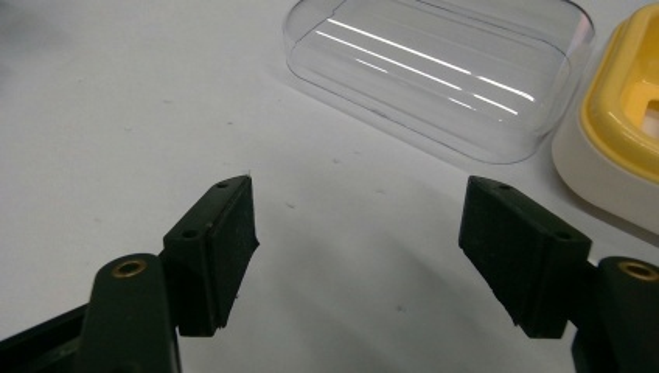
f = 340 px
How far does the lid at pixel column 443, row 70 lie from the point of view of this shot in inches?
6.7
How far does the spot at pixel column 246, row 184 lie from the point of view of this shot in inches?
3.6
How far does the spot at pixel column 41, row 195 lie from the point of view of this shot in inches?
5.4
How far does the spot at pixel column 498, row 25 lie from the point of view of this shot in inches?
7.4
